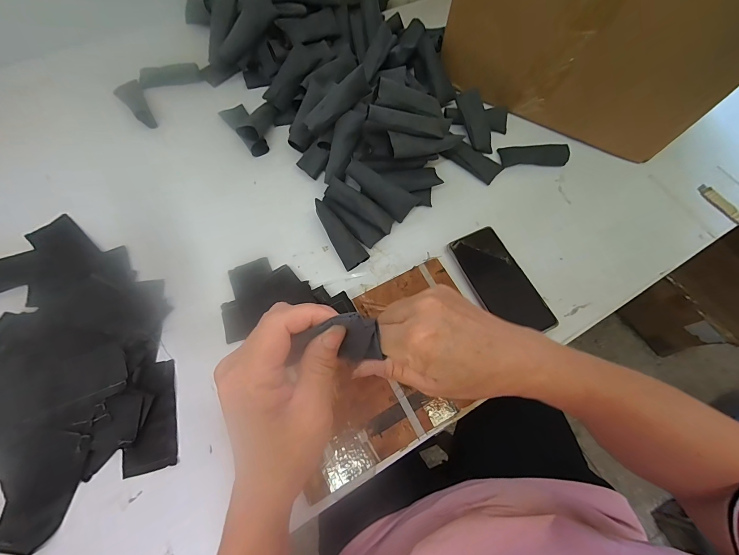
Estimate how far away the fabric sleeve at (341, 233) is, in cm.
44.1
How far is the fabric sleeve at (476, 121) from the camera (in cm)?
50.8
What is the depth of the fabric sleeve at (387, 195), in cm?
44.0
